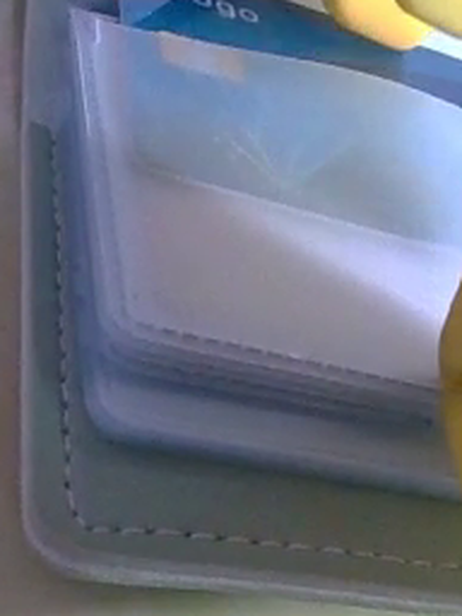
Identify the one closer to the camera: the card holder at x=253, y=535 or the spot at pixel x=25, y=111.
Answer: Should be the card holder at x=253, y=535.
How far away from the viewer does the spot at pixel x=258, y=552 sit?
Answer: Depth: 0.078 m.
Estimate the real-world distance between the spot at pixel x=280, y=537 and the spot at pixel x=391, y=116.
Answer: About 0.075 m.
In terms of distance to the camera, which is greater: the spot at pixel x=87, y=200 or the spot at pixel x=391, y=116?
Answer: That's the spot at pixel x=391, y=116.
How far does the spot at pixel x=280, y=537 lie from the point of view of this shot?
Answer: Roughly 0.079 m.
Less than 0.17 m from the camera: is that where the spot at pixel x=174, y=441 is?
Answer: Yes.
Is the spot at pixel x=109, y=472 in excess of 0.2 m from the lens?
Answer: No.
